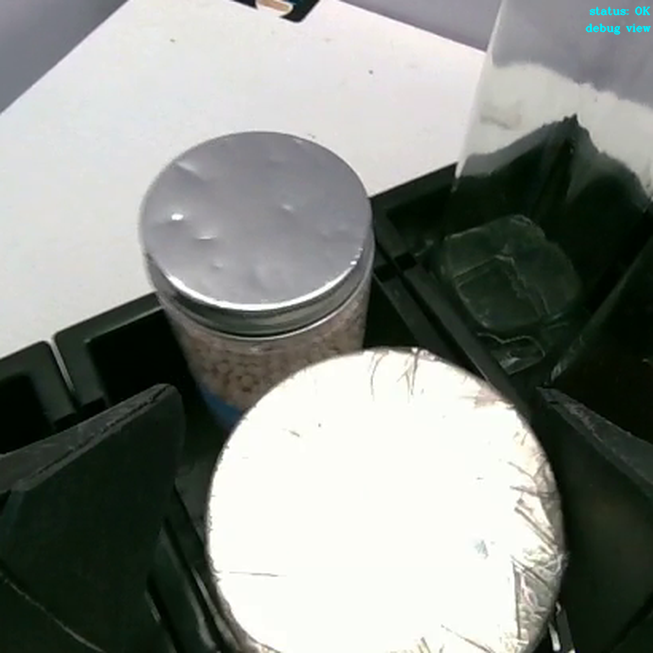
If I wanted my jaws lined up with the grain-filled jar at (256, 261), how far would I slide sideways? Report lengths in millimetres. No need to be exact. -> Left 23 millimeters
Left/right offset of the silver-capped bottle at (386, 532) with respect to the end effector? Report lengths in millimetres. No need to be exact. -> Right 7 millimeters
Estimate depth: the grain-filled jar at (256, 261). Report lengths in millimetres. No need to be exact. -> 148 millimeters
